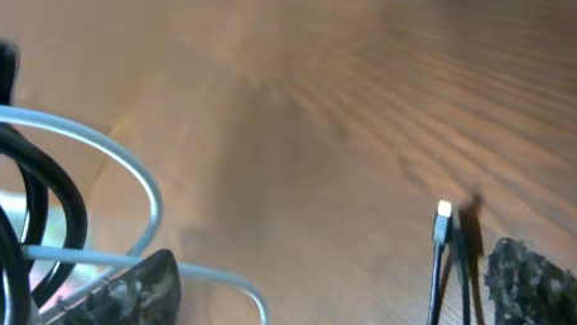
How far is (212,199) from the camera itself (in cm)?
52.3

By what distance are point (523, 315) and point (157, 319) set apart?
0.243ft

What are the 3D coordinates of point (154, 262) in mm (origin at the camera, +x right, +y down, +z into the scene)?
(-28, 21, 90)

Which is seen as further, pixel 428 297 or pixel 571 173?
pixel 428 297

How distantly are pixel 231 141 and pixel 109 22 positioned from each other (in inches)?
20.33

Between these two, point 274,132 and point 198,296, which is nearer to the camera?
point 274,132

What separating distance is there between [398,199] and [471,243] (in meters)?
0.065

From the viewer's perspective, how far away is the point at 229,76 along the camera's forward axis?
0.581m

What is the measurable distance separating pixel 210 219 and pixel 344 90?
0.243 m

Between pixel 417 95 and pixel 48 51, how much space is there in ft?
2.591

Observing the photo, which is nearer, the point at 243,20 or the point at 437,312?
the point at 437,312

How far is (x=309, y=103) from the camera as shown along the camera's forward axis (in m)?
0.414

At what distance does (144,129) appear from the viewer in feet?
2.678

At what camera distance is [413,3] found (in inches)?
13.12

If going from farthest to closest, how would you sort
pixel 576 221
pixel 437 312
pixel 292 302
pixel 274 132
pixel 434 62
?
pixel 274 132, pixel 292 302, pixel 434 62, pixel 437 312, pixel 576 221

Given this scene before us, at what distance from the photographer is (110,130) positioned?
95.1 cm

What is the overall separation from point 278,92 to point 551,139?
0.986ft

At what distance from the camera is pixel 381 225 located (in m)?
0.304

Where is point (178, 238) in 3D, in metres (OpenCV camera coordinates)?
(-0.145, 0.100, 0.568)

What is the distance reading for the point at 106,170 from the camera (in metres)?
0.948

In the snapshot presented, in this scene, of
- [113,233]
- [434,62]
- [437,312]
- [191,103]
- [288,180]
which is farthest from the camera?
[113,233]

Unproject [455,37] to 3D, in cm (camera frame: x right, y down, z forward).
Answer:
(12.4, -9.3, 29.1)

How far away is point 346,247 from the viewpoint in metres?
0.327
